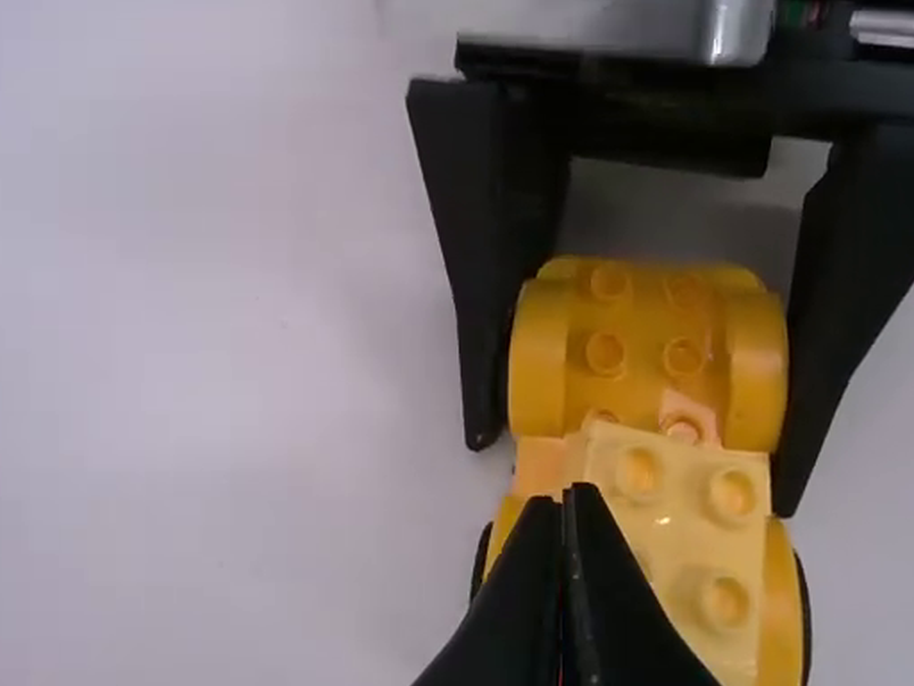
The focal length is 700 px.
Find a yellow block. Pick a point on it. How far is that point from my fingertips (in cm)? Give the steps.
Where the fingertips would meet: pixel (563, 527), depth ≈ 9.5 cm
Yellow block: pixel (641, 347), depth ≈ 14.3 cm
Ahead = object depth - fingertip depth = 14.3 - 9.5 = 4.8 cm
Right of the fingertips ≈ 1.6 cm
Down from the fingertips ≈ -2.0 cm
Distance = sqrt(ahead^2 + right^2 + down^2) = sqrt(4.8^2 + 1.6^2 + (-2.0)^2) = 5.4 cm
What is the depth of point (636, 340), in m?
0.143
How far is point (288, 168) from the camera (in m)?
0.200
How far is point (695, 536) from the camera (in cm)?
11.8
